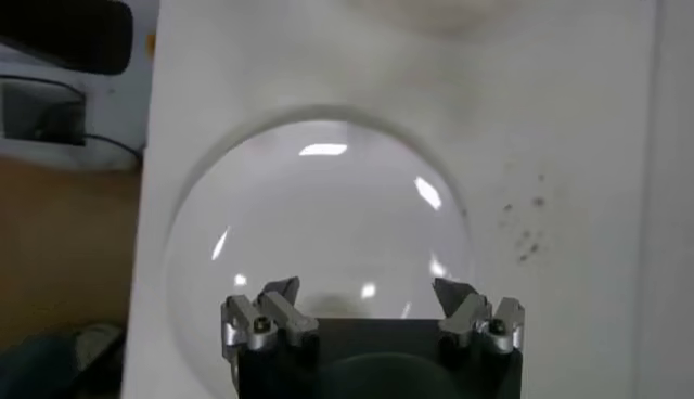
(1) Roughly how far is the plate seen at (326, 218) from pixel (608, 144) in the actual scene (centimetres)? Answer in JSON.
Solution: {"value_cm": 36.7}
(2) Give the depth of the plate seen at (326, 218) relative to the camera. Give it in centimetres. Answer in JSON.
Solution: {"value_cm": 38.5}
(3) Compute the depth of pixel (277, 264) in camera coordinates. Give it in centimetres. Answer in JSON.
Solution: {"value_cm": 37.9}
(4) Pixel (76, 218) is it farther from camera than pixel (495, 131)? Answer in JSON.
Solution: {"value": true}
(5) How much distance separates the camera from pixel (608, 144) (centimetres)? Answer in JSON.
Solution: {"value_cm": 44.4}
